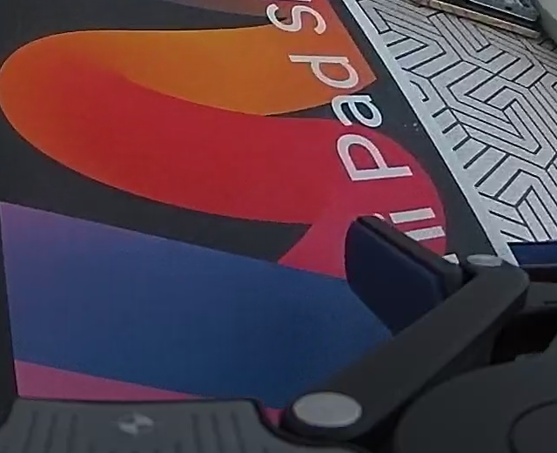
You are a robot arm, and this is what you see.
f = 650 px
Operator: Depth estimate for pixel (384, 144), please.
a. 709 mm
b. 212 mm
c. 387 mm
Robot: b.
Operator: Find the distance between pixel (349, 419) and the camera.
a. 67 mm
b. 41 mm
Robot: a.
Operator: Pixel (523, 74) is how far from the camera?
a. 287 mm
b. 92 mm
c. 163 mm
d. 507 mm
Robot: d.
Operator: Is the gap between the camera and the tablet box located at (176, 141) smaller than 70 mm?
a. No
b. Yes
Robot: a.
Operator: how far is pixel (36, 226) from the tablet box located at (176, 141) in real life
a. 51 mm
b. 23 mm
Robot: a.
